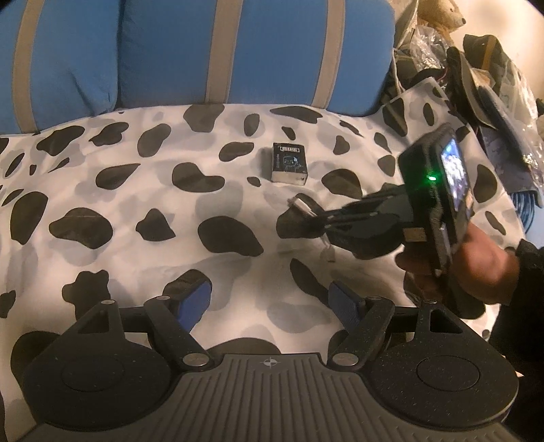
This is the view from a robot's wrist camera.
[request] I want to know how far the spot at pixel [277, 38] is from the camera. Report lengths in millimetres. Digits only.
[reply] 373
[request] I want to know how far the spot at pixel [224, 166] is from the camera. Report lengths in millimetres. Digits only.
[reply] 358
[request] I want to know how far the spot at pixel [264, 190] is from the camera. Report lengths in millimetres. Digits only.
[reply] 343
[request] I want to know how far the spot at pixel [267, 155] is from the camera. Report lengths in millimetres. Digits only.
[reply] 391
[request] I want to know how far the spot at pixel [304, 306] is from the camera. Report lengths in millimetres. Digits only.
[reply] 248
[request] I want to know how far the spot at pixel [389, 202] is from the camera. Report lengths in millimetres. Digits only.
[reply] 222
